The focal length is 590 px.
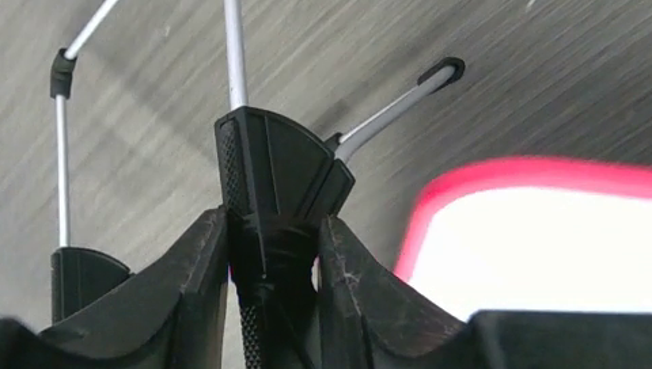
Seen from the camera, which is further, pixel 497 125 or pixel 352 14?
pixel 497 125

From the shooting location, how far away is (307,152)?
0.496 feet

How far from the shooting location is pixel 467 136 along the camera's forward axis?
0.990 feet

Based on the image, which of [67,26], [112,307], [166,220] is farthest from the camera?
[166,220]

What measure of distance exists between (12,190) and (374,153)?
0.766ft

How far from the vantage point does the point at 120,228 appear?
14.52 inches

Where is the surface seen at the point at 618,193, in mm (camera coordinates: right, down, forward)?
(67, 2, 141)

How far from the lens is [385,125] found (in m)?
0.304

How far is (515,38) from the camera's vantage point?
0.271 meters

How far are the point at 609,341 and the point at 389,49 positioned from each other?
0.843 ft

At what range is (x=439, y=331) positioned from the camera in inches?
3.06

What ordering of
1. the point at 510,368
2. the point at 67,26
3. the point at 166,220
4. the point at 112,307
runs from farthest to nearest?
1. the point at 166,220
2. the point at 67,26
3. the point at 112,307
4. the point at 510,368

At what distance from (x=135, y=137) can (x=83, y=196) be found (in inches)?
2.46

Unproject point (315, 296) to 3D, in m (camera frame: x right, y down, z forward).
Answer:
(-0.003, 0.025, 0.134)

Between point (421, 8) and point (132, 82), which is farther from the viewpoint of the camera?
point (132, 82)

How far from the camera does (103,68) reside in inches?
12.04

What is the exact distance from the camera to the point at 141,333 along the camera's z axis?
0.070 m

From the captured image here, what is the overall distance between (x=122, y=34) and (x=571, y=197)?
0.236m

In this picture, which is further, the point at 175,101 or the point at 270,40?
the point at 175,101

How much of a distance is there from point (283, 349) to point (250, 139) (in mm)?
49

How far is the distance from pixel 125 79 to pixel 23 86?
0.065m

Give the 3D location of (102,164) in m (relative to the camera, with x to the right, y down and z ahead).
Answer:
(-0.134, -0.012, 0.343)

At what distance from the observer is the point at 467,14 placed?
0.877 feet
